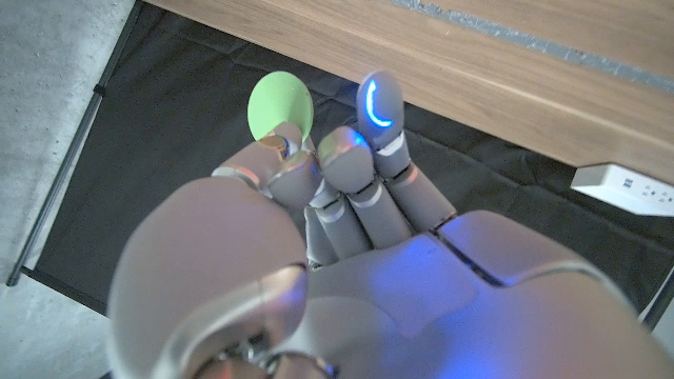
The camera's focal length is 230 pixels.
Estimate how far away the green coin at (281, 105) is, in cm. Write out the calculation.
Real size ≈ 3.8 cm
Endpoints: (247, 105), (313, 106)
Apparent size = √((313 − 247)² + (106 − 105)²) = 66 px
Distance from the camera = focal length × real size / apparent size = 230 × 3.8 / 66 = 13.2 cm
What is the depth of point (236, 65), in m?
0.615
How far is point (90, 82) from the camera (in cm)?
66.3
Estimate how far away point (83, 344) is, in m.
1.074
